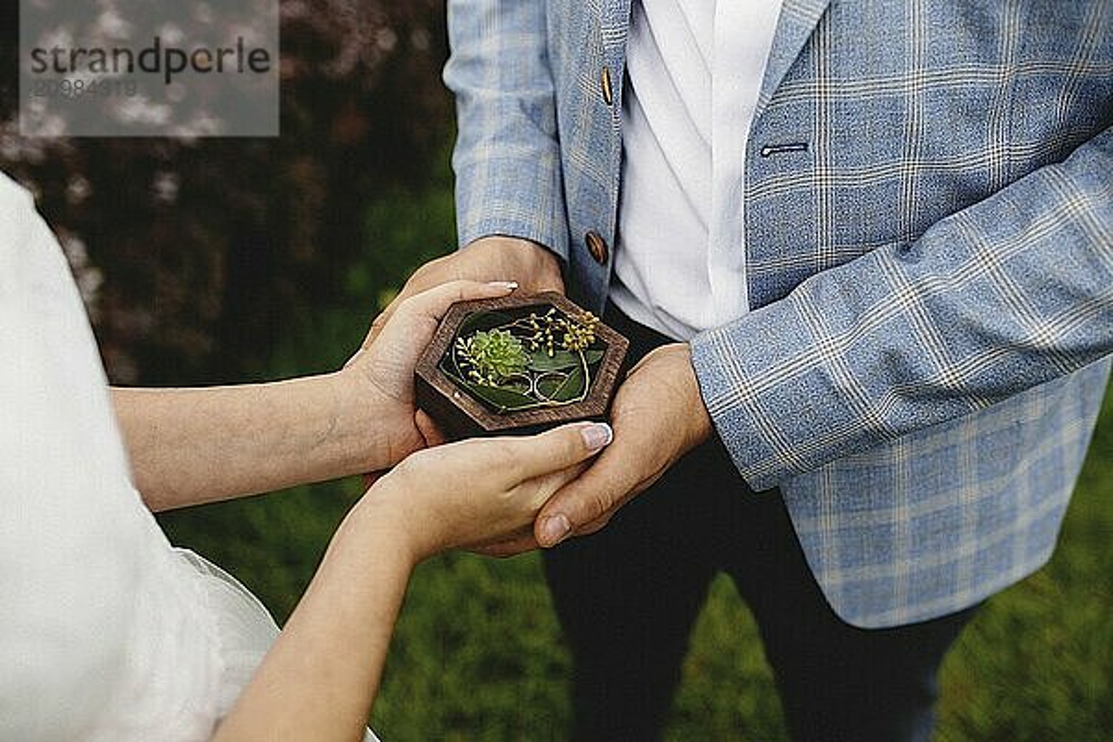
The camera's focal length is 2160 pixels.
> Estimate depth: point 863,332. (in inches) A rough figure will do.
Point 863,332 sits about 45 inches away.
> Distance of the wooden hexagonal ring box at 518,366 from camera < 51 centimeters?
no
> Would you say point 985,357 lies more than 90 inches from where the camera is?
no
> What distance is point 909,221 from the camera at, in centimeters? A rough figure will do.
Approximately 114 centimeters.
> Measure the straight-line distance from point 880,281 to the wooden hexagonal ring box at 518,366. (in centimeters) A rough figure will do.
They're about 20 centimeters apart.
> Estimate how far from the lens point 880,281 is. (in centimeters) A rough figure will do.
I'd estimate 113 centimeters.
